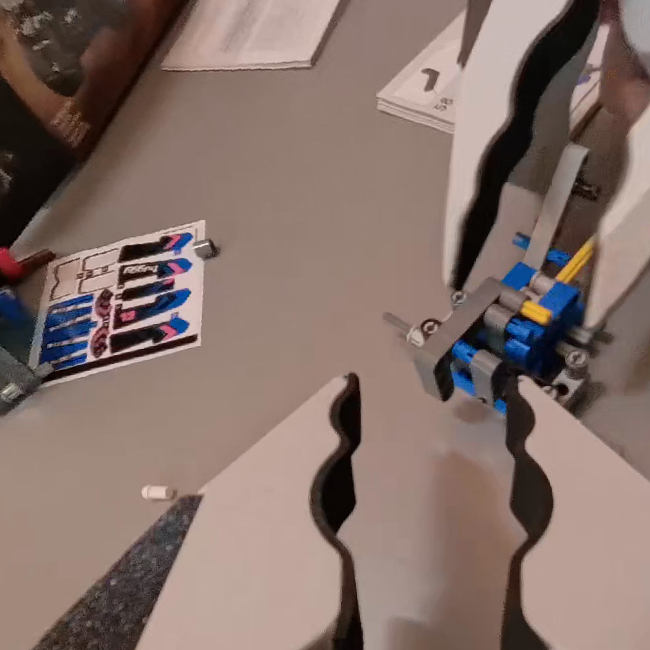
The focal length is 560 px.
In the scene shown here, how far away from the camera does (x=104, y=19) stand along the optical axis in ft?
1.28

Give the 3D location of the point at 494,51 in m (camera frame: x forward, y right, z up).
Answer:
(0.177, 0.052, 0.078)

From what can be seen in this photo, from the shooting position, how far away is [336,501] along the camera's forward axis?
0.327 ft

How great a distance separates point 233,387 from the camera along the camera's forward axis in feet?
0.79

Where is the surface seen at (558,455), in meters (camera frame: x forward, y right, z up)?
(0.095, 0.043, -0.024)

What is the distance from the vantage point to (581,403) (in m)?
0.18

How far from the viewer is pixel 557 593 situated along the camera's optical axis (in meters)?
0.07

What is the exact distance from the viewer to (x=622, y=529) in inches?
2.96

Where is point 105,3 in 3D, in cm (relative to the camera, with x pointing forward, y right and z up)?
(39.4, -11.6, 17.3)

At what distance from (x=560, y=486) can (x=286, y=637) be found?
51 millimetres

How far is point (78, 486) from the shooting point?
23.5 centimetres

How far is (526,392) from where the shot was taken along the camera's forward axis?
0.12m

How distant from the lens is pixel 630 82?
193 mm
